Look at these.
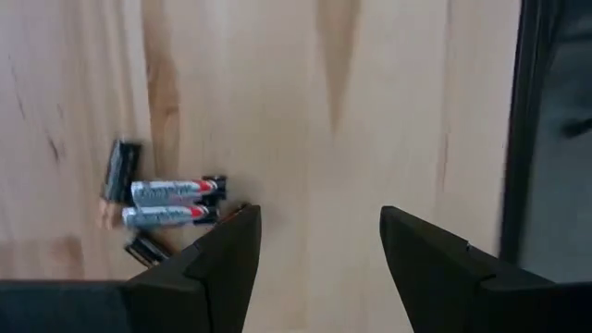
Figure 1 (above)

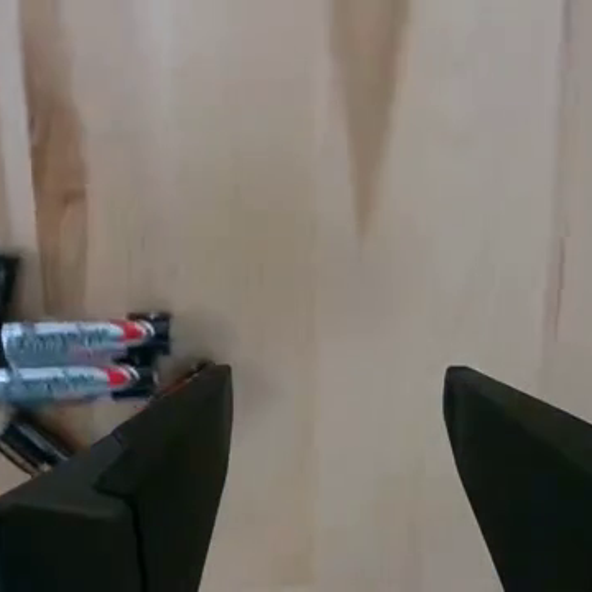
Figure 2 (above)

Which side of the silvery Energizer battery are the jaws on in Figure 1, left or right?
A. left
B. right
B

